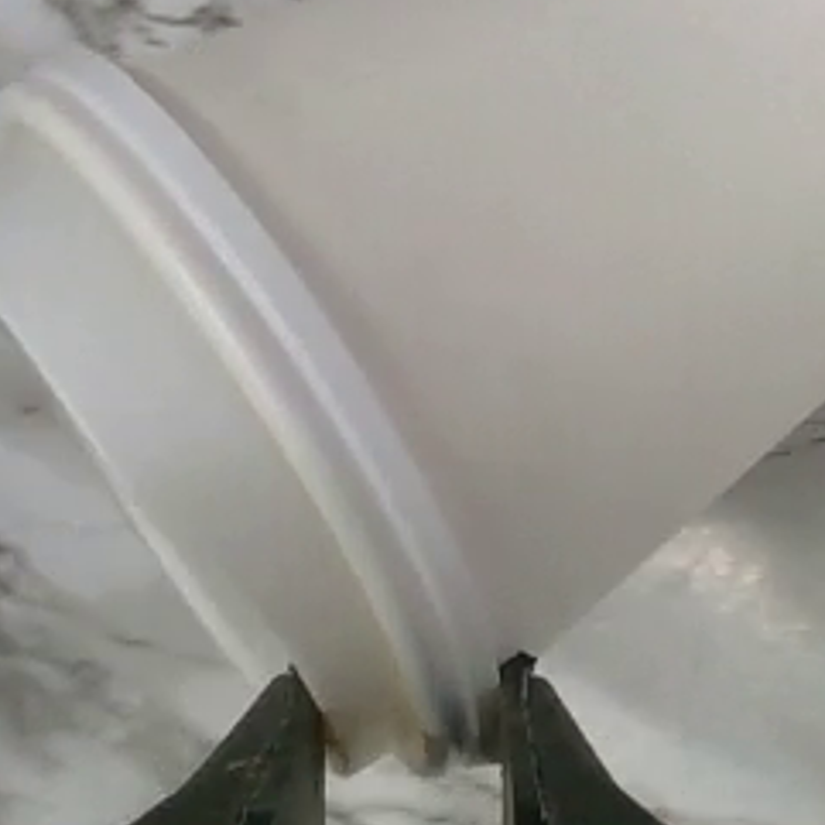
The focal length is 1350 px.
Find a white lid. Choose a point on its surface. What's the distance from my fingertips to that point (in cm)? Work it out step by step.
Where the fingertips would meet: at (416, 705), depth ≈ 14.9 cm
White lid: at (162, 313), depth ≈ 12.3 cm
Forward = object depth - fingertip depth = 12.3 - 14.9 = -2.6 cm
Right of the fingertips ≈ -2.2 cm
Down from the fingertips ≈ -3.9 cm
Total distance = sqrt(forward^2 + right^2 + down^2) = sqrt((-2.6)^2 + (-2.2)^2 + (-3.9)^2) = 5.2 cm
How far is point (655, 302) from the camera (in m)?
0.14
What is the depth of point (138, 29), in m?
0.26
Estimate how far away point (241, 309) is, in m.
0.12
